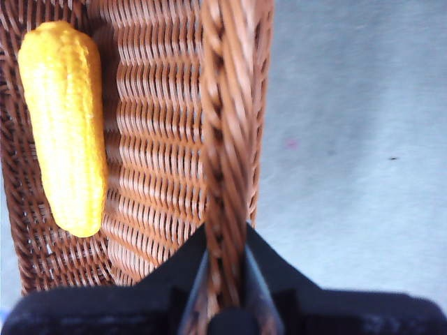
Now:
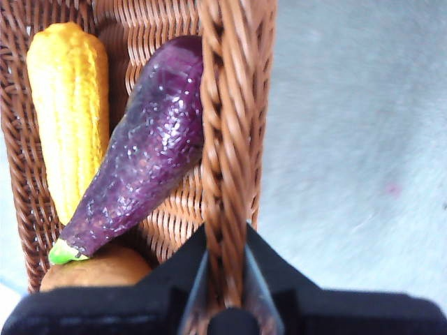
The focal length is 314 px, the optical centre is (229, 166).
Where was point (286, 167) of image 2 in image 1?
hidden
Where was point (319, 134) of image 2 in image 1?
hidden
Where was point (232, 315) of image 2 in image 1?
on the gripper
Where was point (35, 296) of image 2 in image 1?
on the gripper
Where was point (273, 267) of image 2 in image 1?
on the gripper
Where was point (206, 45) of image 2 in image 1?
moved
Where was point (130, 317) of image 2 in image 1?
on the gripper
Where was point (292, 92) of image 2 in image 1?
hidden
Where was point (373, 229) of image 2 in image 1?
[280, 180]
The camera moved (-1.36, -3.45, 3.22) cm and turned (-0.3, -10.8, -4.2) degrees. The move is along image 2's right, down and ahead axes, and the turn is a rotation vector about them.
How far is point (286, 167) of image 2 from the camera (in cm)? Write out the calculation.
In image 1: hidden, so can't triangulate
Depth ≈ 28.8 cm
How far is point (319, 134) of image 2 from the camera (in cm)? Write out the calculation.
In image 1: hidden, so can't triangulate
Depth ≈ 27.4 cm
